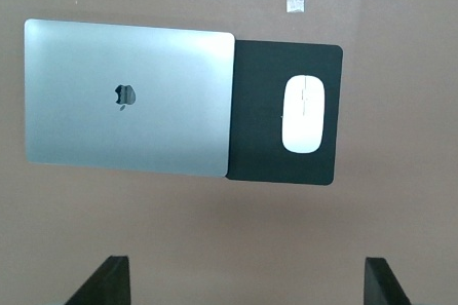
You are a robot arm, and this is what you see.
Tell me the along-axis distance from the gripper's tips to the mouse at (303, 117). Roughly is fine. Answer: Estimated 17 inches.
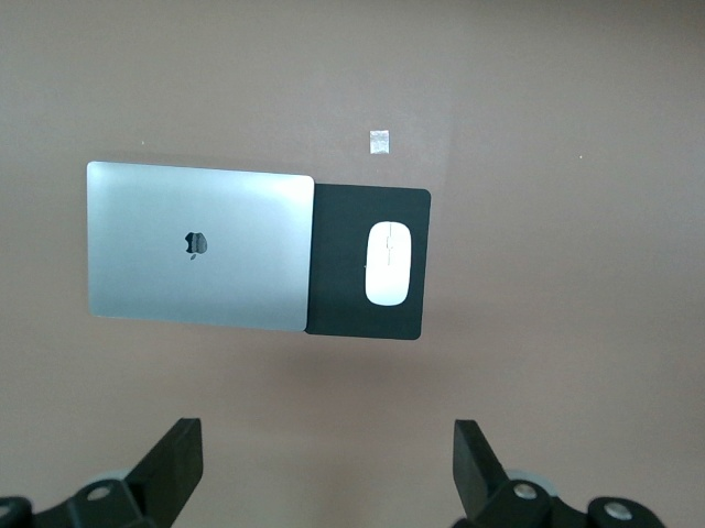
Tell me the along-axis distance from the gripper's tips to the mouse at (388, 268). Roughly is fine. Answer: Estimated 16 inches.
